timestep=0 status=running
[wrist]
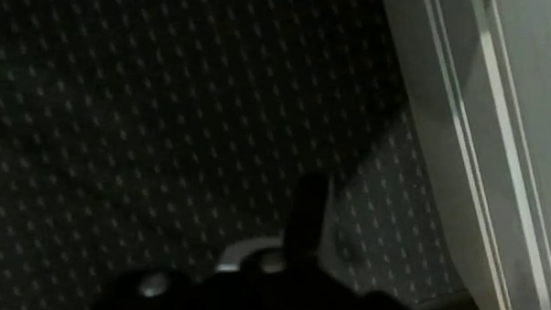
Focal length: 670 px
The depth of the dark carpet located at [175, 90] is 90.2 cm.
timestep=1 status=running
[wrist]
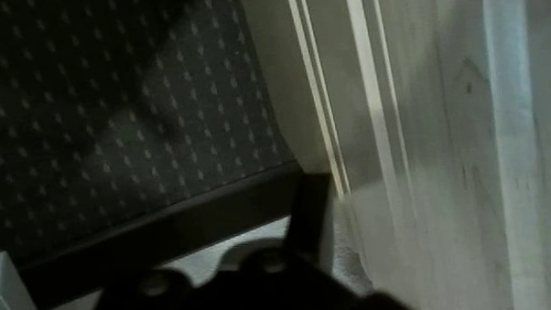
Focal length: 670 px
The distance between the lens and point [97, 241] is 89.5 cm.
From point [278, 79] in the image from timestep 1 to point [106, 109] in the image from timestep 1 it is 27.4 cm.
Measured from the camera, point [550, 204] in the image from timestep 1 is 19.4 cm away.
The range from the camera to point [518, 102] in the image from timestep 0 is 34.3 cm.
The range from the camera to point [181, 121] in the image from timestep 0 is 91.3 cm.
